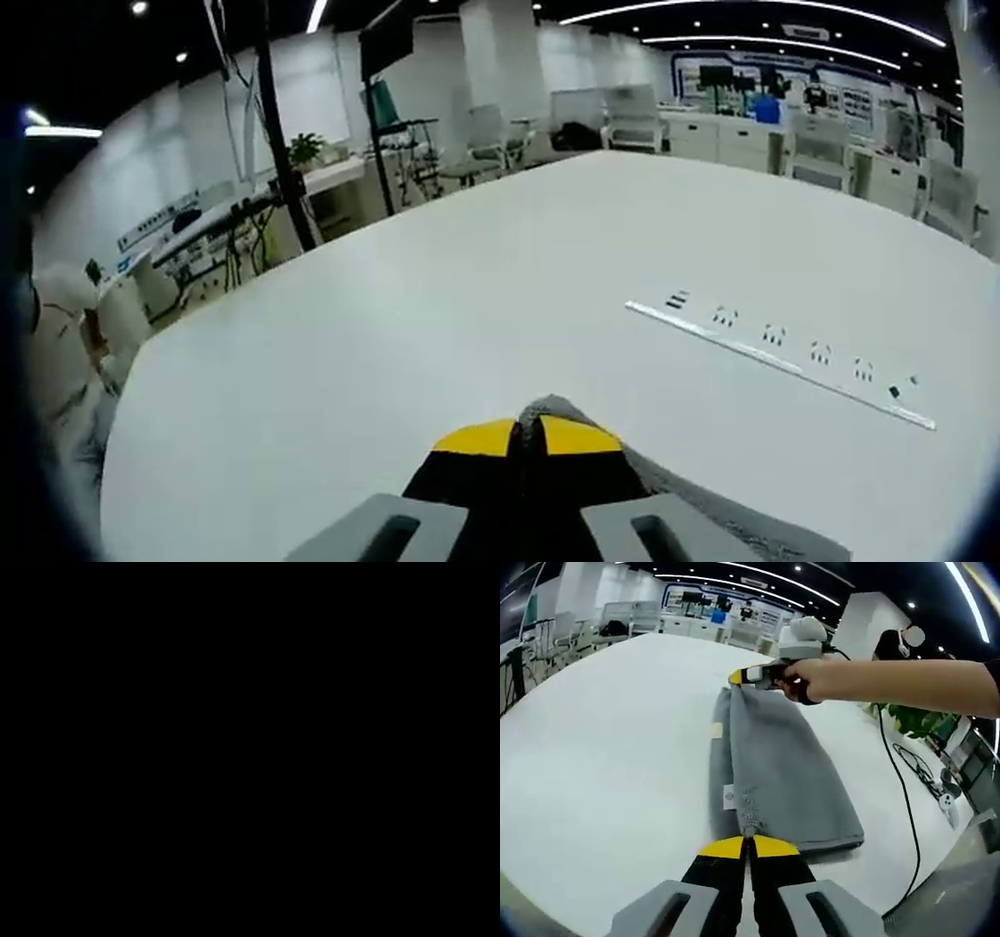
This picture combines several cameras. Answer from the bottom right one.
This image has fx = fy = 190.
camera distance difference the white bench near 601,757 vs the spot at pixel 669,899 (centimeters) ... 13.5
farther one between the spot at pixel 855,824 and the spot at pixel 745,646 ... spot at pixel 745,646
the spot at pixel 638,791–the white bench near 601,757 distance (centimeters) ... 7.4
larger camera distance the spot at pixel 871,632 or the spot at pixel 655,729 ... spot at pixel 871,632
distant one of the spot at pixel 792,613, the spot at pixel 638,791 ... spot at pixel 792,613
